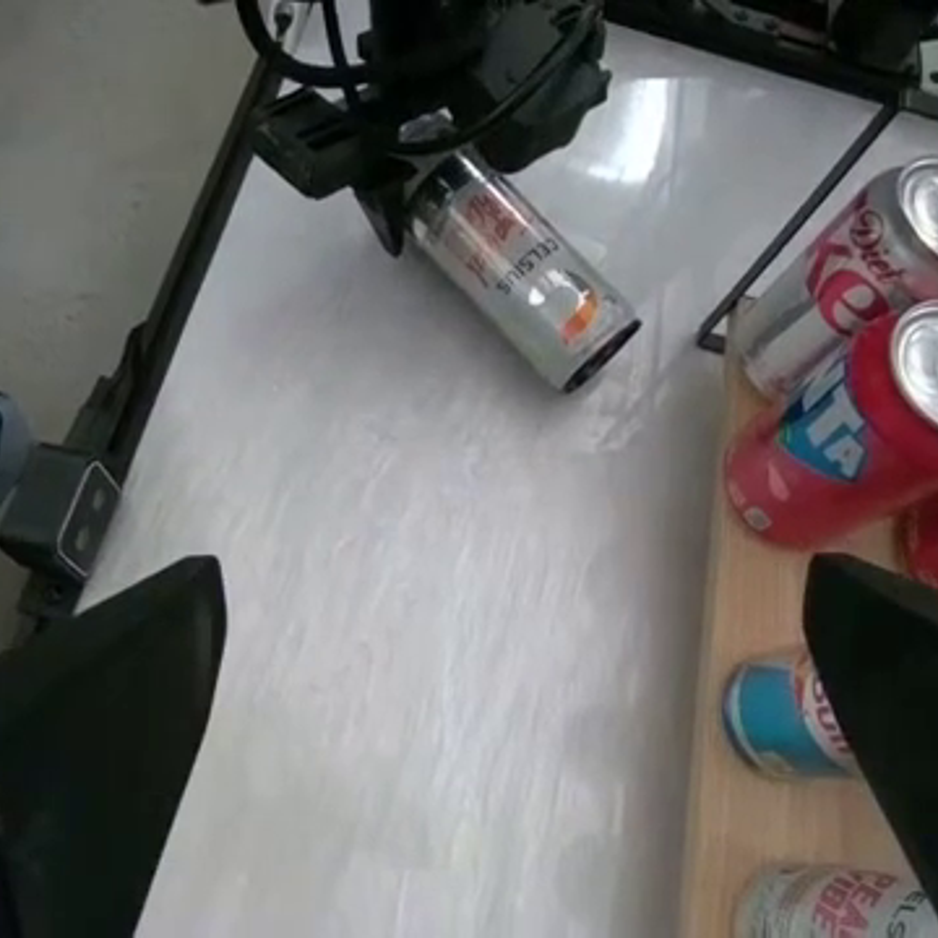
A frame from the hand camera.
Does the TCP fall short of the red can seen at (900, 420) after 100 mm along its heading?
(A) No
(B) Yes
(B)

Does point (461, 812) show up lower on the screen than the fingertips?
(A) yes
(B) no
(A)

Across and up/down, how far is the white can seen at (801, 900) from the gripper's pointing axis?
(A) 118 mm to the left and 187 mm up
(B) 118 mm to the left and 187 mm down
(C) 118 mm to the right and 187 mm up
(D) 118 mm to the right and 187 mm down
(D)

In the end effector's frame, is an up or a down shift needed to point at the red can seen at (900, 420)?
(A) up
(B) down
(B)

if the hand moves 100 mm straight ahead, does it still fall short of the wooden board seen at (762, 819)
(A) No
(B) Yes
(B)

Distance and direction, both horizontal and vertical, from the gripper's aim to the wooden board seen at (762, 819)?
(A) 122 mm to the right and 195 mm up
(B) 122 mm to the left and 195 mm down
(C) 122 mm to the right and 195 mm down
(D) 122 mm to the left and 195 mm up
(C)

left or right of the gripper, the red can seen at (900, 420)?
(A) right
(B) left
(A)

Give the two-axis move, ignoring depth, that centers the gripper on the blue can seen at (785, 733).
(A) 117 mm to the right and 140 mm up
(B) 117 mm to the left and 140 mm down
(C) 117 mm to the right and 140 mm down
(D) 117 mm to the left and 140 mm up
(C)

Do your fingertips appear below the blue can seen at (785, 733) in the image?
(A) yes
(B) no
(B)

